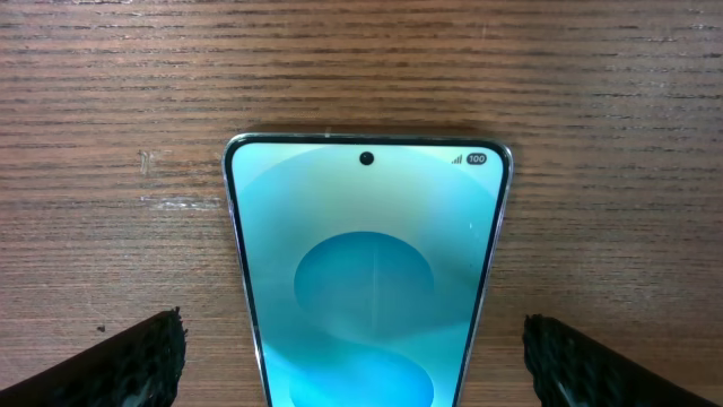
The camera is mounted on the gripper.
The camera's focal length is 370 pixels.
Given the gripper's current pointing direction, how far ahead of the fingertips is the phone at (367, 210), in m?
0.014 meters
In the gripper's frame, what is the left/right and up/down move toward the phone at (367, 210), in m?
right 0.002 meters / up 0.029 meters
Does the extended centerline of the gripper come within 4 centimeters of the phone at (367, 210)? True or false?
true
